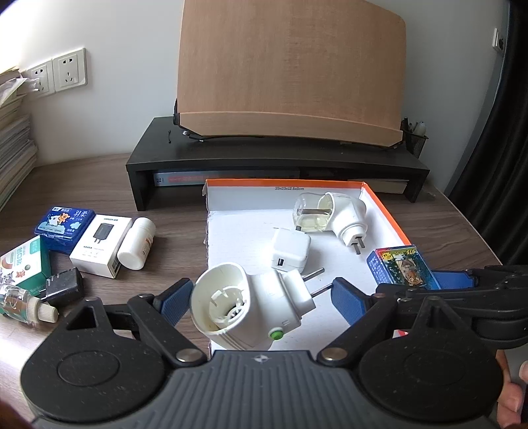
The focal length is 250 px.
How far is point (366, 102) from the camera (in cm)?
35.1
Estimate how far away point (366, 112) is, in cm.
36.0
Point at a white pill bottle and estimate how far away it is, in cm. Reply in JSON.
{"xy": [134, 249], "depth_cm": 23.1}
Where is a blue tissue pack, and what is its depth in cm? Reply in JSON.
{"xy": [63, 225], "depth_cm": 23.5}
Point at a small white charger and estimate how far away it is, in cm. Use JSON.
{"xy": [290, 245], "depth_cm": 25.7}
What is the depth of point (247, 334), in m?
0.114
